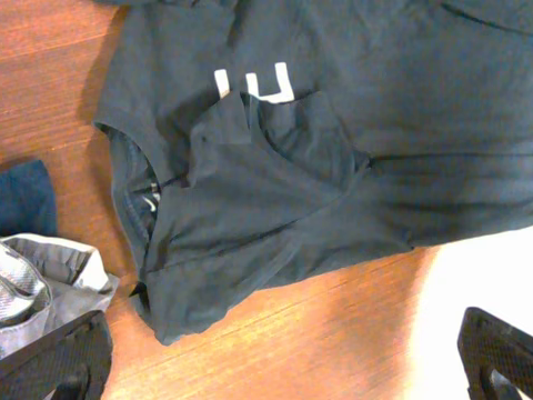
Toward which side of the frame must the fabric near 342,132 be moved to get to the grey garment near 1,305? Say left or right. left
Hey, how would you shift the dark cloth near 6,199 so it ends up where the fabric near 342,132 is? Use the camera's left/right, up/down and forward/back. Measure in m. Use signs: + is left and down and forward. (-0.316, -0.073, 0.068)
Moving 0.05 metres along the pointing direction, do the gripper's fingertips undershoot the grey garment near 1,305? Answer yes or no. Yes.
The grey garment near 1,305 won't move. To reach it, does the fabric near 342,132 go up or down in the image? down
